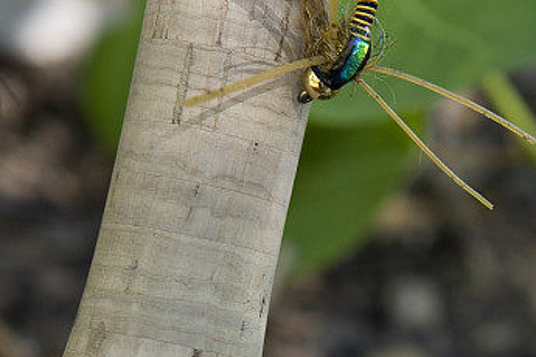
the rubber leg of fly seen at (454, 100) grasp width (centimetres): 0.1
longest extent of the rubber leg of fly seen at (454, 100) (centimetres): 2.1
